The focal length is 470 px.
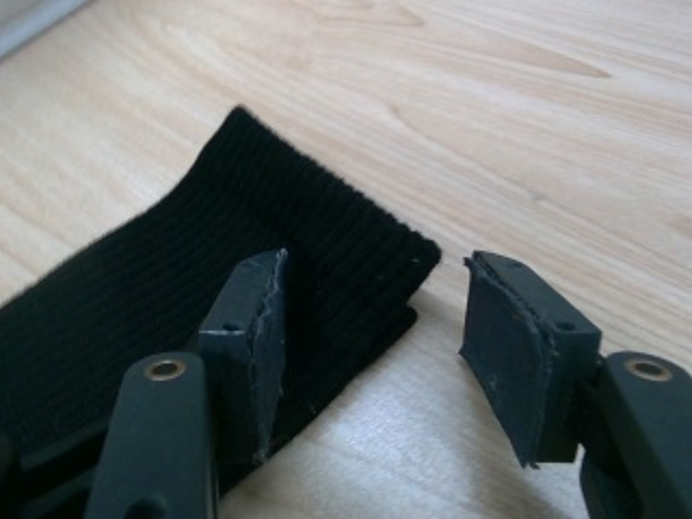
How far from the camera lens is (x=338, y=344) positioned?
94mm

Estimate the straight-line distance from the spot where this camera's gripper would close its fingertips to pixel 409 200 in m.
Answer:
0.036

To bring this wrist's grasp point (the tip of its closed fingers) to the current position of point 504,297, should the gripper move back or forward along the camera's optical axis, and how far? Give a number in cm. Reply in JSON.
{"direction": "back", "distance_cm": 3.5}

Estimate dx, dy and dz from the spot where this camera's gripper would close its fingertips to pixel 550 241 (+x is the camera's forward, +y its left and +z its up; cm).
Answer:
(1.3, -4.7, 1.1)

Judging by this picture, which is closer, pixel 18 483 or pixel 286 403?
pixel 18 483

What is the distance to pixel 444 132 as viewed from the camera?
0.151 m

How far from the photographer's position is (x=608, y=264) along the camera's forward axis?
120 millimetres

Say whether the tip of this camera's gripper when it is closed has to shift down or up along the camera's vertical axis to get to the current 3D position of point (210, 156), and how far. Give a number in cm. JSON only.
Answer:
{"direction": "up", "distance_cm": 3.6}

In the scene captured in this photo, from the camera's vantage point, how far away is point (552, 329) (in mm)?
66

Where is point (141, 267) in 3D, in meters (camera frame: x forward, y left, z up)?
(0.114, 0.050, -0.002)

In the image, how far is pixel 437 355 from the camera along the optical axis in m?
0.111

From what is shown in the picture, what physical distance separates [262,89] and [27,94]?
0.318ft

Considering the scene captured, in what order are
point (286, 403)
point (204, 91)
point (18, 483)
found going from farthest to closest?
1. point (204, 91)
2. point (286, 403)
3. point (18, 483)

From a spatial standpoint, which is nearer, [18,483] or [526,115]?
[18,483]

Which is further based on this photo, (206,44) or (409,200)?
(206,44)

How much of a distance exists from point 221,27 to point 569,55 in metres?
0.139

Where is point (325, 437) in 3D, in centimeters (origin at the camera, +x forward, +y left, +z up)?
(10.2, 0.5, -3.9)

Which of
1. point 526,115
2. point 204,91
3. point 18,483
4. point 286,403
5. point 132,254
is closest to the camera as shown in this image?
point 18,483

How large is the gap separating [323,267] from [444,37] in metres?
0.125

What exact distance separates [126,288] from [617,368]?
0.099m

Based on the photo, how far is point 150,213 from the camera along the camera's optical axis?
0.423ft

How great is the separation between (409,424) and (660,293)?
7.0 cm

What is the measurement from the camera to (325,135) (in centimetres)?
15.6

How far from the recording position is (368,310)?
0.316ft

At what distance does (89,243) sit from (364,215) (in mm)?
85

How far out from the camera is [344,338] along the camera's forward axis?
94mm

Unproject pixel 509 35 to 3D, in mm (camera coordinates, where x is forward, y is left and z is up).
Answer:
(178, -62, 85)
